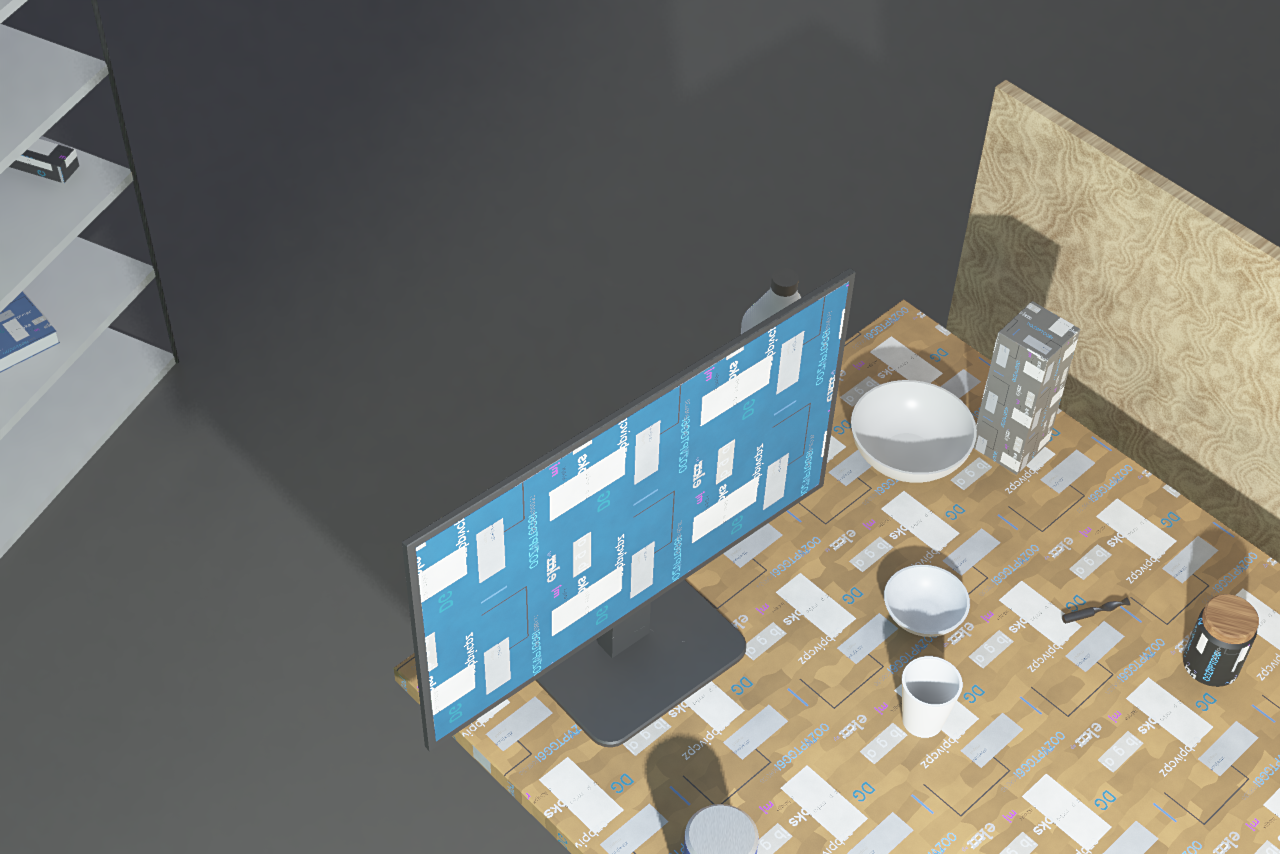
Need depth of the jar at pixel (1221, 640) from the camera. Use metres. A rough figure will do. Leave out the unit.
2.1
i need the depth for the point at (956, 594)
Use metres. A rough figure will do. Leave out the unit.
2.2
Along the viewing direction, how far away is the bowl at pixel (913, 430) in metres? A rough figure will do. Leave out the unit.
2.4
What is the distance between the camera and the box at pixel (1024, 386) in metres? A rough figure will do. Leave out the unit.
2.3
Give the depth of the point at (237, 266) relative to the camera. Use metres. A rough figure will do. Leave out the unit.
3.6
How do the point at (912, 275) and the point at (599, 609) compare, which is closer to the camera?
point at (599, 609)
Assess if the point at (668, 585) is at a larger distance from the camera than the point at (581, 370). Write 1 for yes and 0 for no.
0
